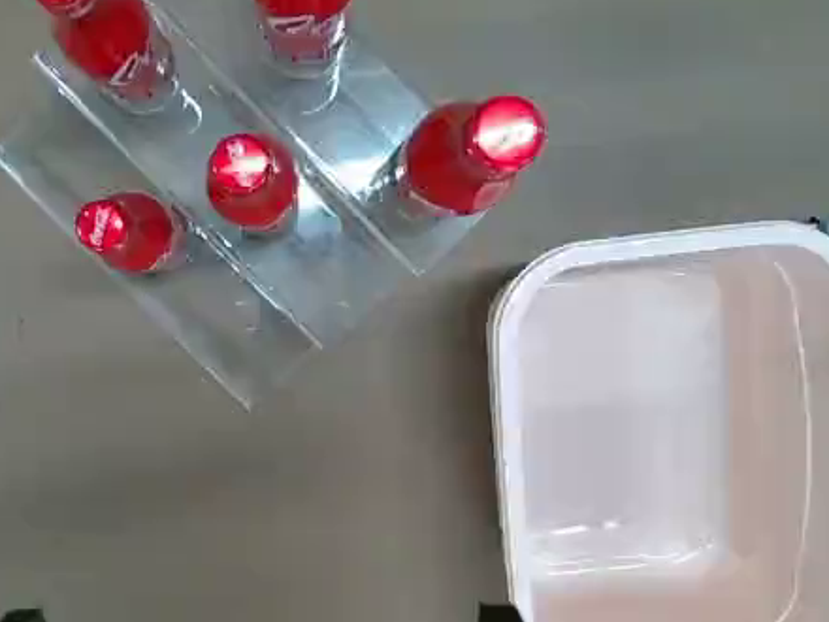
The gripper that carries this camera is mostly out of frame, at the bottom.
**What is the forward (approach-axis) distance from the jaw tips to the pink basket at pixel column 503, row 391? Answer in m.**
~0.317 m

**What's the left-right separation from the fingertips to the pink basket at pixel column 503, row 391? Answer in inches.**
5.2 in to the right

